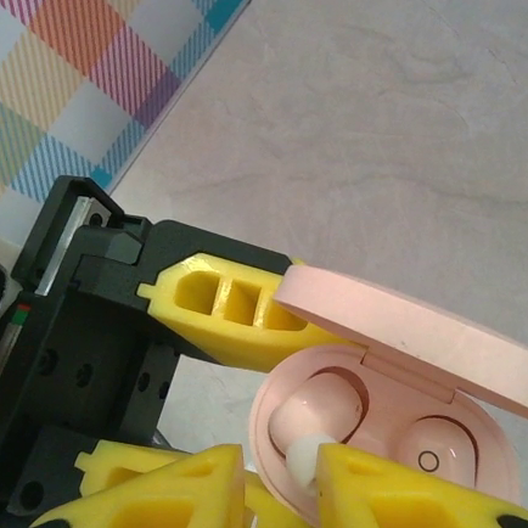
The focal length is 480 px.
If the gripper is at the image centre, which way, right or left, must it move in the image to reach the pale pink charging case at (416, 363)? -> Right
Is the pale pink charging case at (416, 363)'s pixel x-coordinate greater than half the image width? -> Yes
